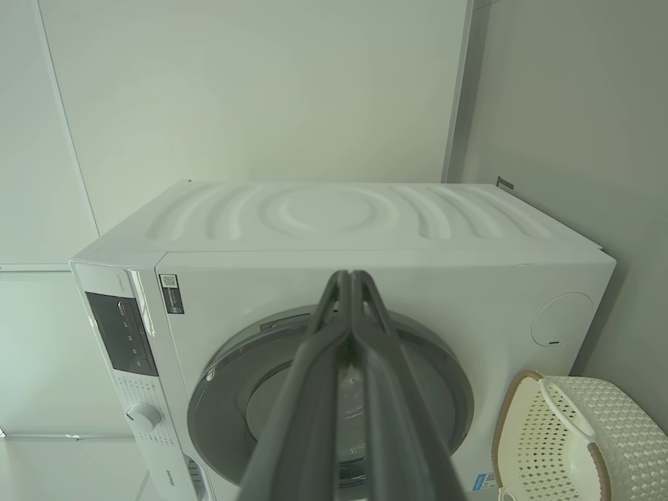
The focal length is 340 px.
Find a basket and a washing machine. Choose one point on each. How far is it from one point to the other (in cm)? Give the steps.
Basket: at (606, 442), depth ≈ 42.8 cm
Washing machine: at (204, 275), depth ≈ 45.3 cm
Offset across the image ≈ 56.6 cm
Depth offset = 45.3 - 42.8 = 2.5 cm
Distance = √(offset across the image² + depth offset²) = √(56.6² + 2.5²) = 56.7 cm
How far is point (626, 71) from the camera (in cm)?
52.9
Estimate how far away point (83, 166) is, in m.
1.03
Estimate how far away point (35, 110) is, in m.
0.98
